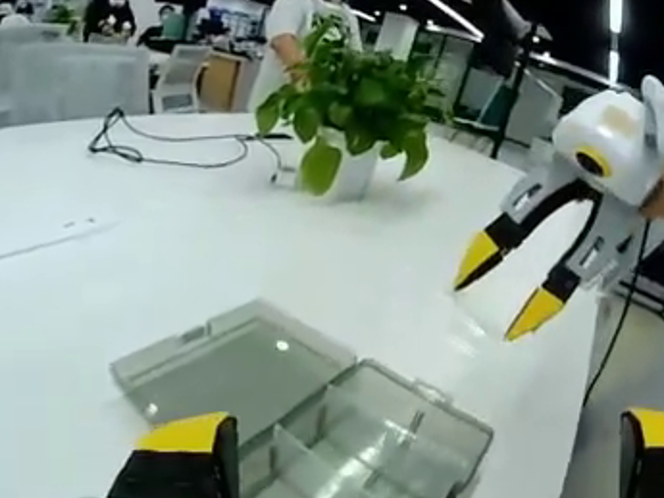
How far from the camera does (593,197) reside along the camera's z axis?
0.854 ft

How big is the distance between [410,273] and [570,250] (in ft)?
1.028

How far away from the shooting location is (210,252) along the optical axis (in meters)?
0.493

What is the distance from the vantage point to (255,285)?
0.454 m

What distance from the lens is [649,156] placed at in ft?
0.595

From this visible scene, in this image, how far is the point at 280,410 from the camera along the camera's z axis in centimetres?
27.1

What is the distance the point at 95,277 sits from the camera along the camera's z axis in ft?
1.275

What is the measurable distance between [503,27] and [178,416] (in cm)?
216.7

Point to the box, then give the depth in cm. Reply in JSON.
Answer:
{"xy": [349, 470], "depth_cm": 26.2}

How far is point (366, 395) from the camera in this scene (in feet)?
1.028

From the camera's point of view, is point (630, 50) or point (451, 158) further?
point (630, 50)

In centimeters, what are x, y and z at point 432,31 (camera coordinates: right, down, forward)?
(126.8, -305.4, 496.9)

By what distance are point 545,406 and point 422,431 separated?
0.514ft

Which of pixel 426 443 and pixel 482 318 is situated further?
pixel 482 318

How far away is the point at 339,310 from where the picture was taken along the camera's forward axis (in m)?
0.445

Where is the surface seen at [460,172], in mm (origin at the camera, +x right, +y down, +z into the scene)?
(424, -259, 1283)

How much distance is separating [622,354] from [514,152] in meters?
3.969

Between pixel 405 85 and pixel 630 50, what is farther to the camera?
pixel 630 50
